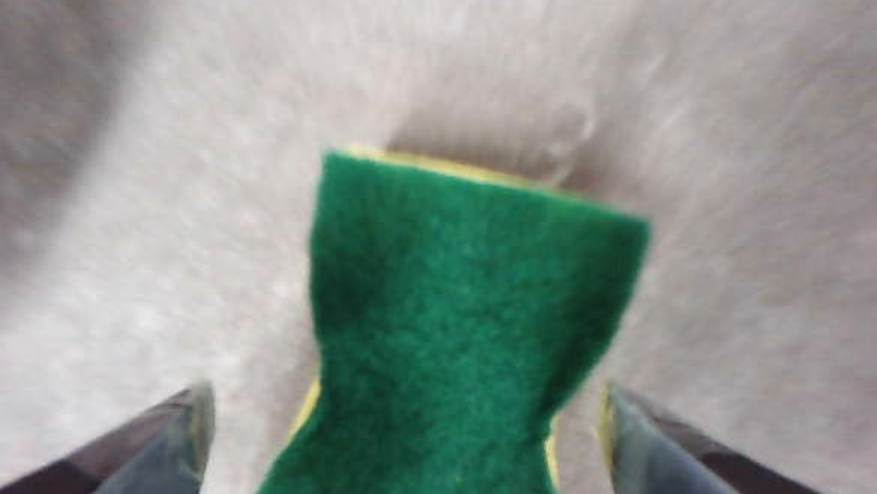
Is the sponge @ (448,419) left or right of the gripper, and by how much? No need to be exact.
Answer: right 8 millimetres
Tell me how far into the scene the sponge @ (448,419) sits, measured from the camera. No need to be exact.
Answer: 128 millimetres
